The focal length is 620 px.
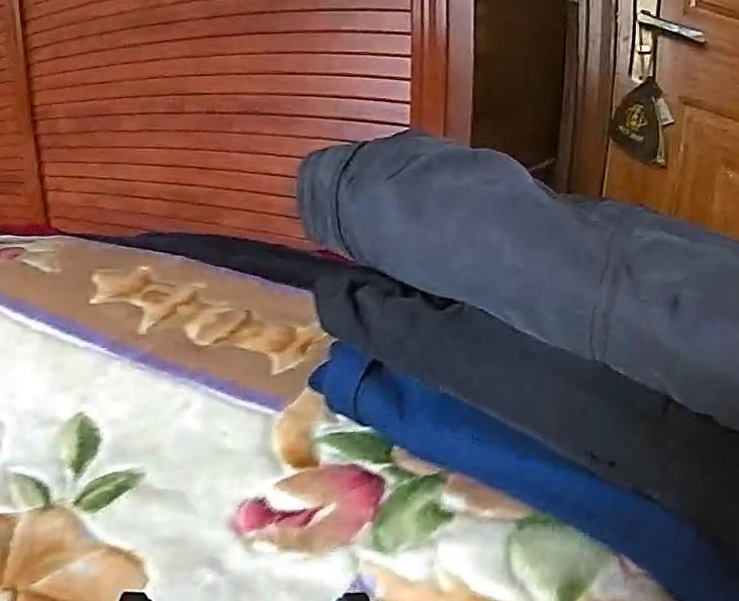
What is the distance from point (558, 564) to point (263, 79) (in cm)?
58.7

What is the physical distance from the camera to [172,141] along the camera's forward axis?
0.770 meters

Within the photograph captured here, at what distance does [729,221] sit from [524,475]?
860 millimetres

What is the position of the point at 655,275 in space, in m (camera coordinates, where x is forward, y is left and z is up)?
(0.317, -0.156, 0.021)

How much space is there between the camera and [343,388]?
39.8cm

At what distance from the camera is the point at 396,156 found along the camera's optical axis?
1.312 ft

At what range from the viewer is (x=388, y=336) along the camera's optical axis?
0.371 meters

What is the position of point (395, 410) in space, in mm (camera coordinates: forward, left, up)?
(380, -16, -66)

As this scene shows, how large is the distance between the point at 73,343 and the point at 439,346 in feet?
1.062

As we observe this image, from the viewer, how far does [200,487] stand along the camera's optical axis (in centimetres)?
37.8

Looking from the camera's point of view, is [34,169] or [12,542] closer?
[12,542]

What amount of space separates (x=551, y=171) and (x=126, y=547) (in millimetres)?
937

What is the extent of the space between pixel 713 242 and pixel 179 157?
2.089 feet

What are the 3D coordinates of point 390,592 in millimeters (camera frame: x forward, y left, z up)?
(300, -15, -149)

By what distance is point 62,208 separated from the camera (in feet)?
3.007

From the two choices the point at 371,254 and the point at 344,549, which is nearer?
the point at 344,549

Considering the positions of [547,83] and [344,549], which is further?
[547,83]

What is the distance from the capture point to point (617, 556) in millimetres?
306

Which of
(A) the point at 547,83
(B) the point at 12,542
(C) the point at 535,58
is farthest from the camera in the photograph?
(A) the point at 547,83

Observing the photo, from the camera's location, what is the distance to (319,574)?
1.038 feet

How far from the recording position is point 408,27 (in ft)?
1.954

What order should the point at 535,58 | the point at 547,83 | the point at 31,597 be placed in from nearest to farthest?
the point at 31,597
the point at 535,58
the point at 547,83

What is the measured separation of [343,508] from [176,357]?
210 millimetres
